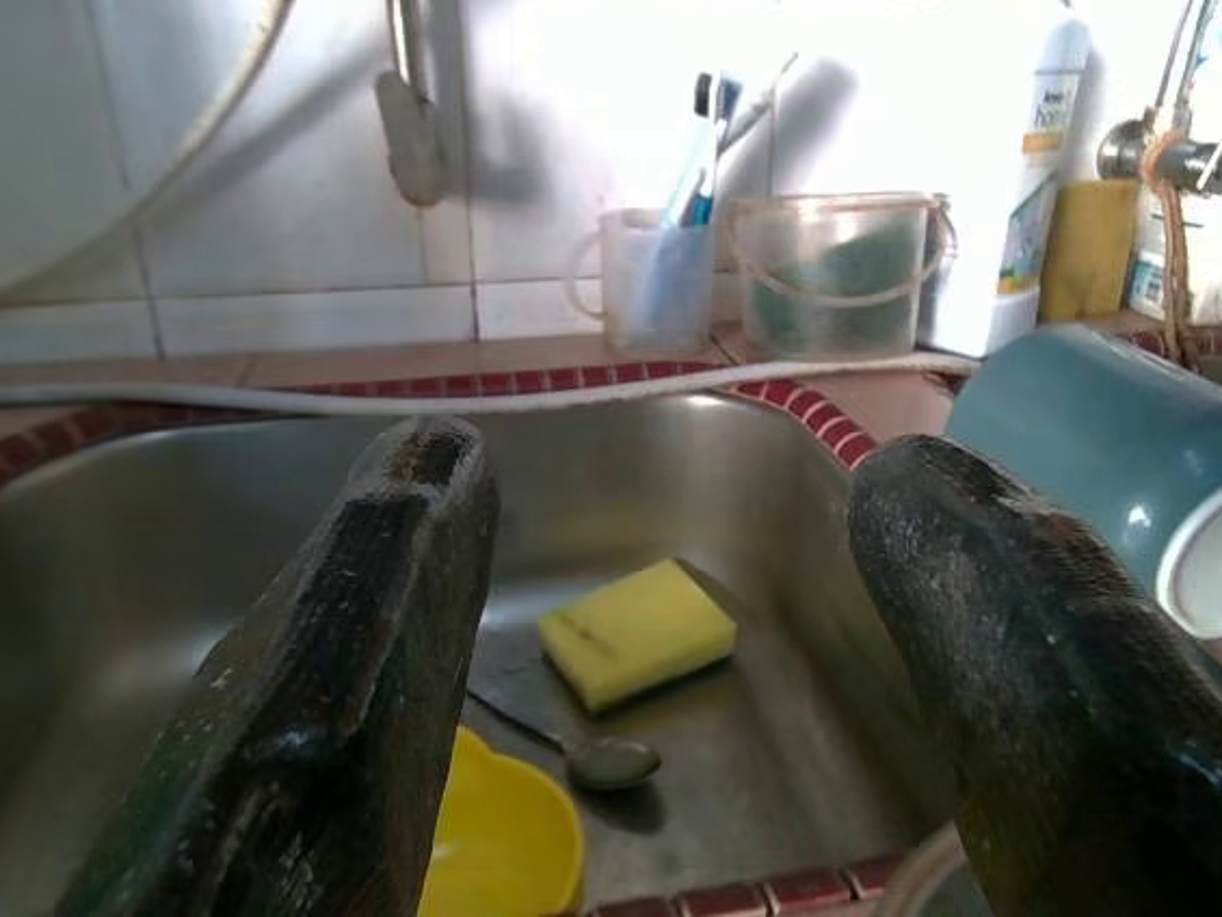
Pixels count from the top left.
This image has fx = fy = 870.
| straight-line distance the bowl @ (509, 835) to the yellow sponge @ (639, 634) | 15.6 centimetres. |
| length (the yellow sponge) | 9.3 centimetres. |
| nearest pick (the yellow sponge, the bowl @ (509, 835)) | The bowl. |
